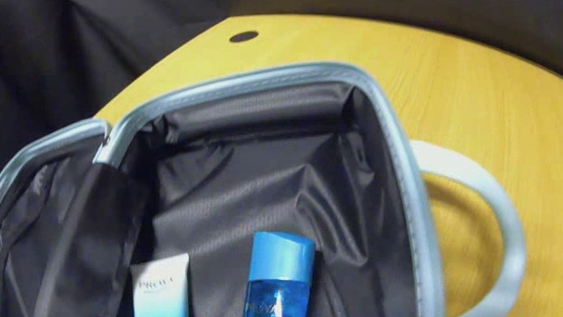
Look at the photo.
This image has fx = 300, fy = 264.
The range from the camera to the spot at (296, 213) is 216 millimeters.
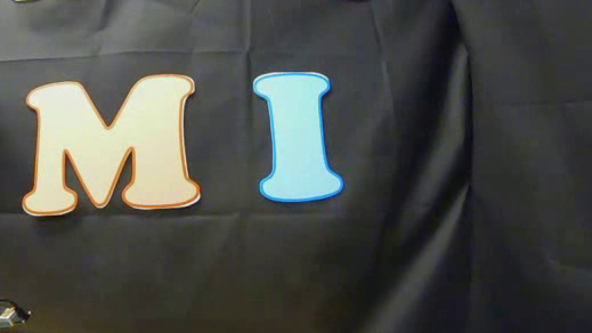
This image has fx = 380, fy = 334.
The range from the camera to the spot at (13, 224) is 579 millimeters.
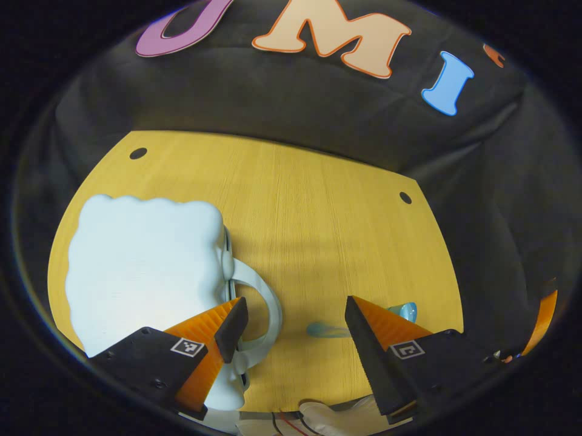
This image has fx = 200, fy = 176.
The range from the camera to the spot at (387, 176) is 596 millimeters.
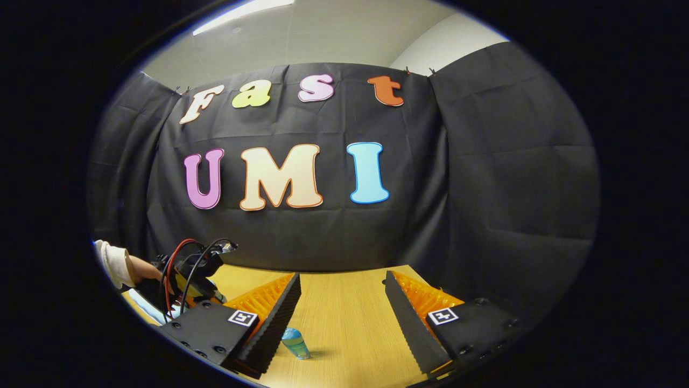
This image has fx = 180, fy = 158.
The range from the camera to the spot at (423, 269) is 853 millimeters.
